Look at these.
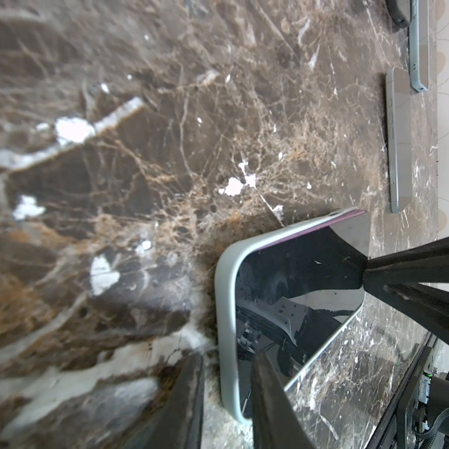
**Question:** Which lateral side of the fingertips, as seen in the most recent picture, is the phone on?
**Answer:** right

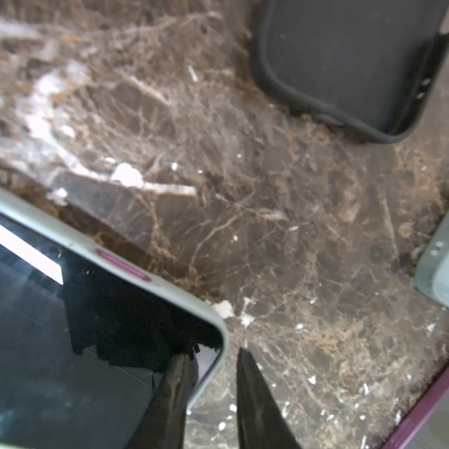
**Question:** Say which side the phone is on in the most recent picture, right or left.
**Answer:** left

